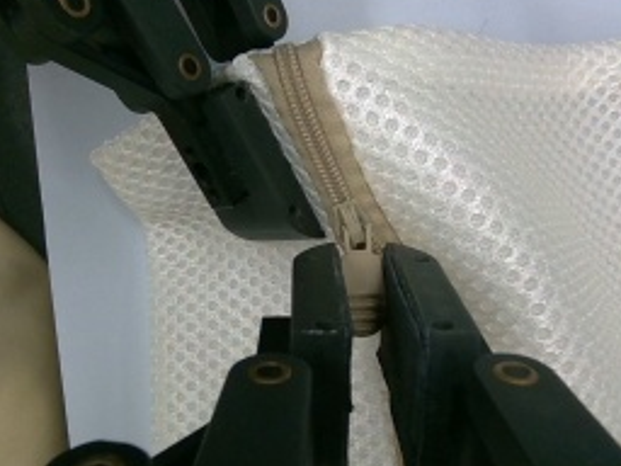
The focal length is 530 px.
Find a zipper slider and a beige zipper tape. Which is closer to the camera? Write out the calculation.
Zipper slider: pixel (362, 251), depth: about 10.0 cm
Beige zipper tape: pixel (287, 66), depth: about 12.5 cm
Depths: 10.0 < 12.5
Answer: zipper slider
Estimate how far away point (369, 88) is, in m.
0.102
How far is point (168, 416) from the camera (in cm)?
16.0
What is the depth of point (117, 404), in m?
0.157
